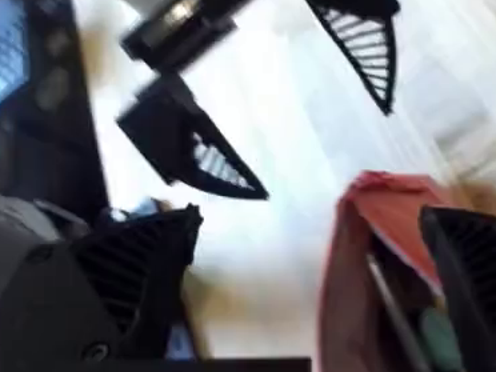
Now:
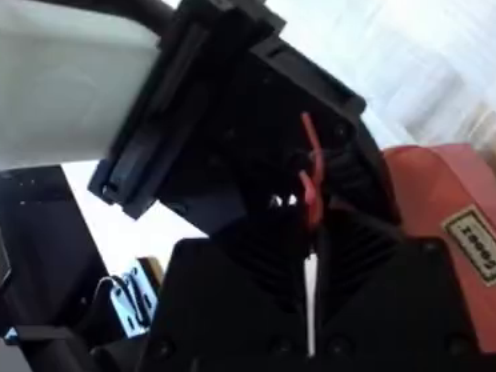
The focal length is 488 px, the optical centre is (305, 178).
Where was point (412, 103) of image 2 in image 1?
[445, 124]
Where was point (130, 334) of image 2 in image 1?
hidden
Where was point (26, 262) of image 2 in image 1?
[23, 177]
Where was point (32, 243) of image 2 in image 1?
[33, 164]
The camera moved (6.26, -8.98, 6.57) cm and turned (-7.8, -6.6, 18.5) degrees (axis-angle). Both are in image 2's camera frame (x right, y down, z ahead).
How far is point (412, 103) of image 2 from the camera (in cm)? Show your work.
Same point in image 1: (445, 124)
Lens distortion: small
With the camera's turn undone = (445, 124) rotated by (7.8, 6.6, -18.5) degrees = (475, -2)
Parallax in y = -2 - 103 = -105 px
Pixels from centre = -2 - 178 = -180 px
Depth = (focal length × move down - pixels from centre × move ahead) / parallax = (488 × (-8.98) - (-180) × 6.57) / (-105) = (-4382.24 - (-1182.6)) / (-105) = -3199.64 / (-105) = 30.5 cm
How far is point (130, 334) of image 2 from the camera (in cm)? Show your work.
Same point in image 1: hidden, so can't triangulate
Depth by eye ≈ 47.2 cm
